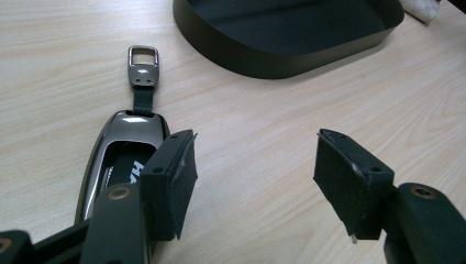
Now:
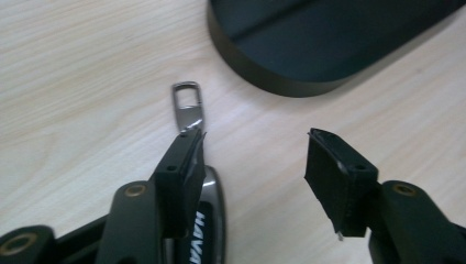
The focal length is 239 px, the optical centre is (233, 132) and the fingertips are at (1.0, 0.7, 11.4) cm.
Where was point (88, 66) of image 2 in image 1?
[39, 19]
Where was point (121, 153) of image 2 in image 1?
[56, 99]
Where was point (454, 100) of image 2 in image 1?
[395, 101]
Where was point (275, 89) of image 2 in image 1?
[236, 66]
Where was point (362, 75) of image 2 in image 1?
[314, 71]
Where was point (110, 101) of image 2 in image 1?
[56, 51]
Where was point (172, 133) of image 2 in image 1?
[122, 89]
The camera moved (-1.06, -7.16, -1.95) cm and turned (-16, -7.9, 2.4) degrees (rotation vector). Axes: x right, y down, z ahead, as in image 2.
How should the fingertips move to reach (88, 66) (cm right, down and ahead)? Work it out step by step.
Match in image 1: (39, 19)
Lens distortion: small
Without the rotation = (39, 19) rotated by (16, 7.9, -2.4) degrees = (54, -50)
Parallax in y = -50 - 66 = -116 px
Pixels from centre = -50 - 132 = -182 px
Depth = (focal length * move down - pixels from centre * move ahead) / parallax = (239 * (-7.16) - (-182) * (-1.95)) / (-116) = (-1711.24 - 354.9) / (-116) = -2066.14 / (-116) = 17.8 cm
Right of the camera = (x - centre x) * depth / focal length = (88 - 233) * 17.8 / 239 = -10.8 cm
Down from the camera = (y - centre y) * depth / focal length = (66 - 132) * 17.8 / 239 = -4.9 cm
From the fingertips = (right, down, depth) - fingertips = (-10.8, -4.9, 17.8) - (1.0, 0.7, 11.4) = (-11.8, -5.6, 6.4) cm
Between the fingers? no
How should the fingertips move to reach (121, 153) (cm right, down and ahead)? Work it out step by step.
Match in image 1: (56, 99)
Lens distortion: small
Without the rotation = (56, 99) rotated by (16, 7.9, -2.4) degrees = (90, 40)
Parallax in y = 40 - 153 = -113 px
Pixels from centre = 40 - 132 = -92 px
Depth = (focal length * move down - pixels from centre * move ahead) / parallax = (239 * (-7.16) - (-92) * (-1.95)) / (-113) = (-1711.24 - 179.4) / (-113) = -1890.64 / (-113) = 16.7 cm
Right of the camera = (x - centre x) * depth / focal length = (121 - 233) * 16.7 / 239 = -7.8 cm
Down from the camera = (y - centre y) * depth / focal length = (153 - 132) * 16.7 / 239 = 1.5 cm
From the fingertips = (right, down, depth) - fingertips = (-7.8, 1.5, 16.7) - (1.0, 0.7, 11.4) = (-8.8, 0.8, 5.3) cm
Between the fingers? no
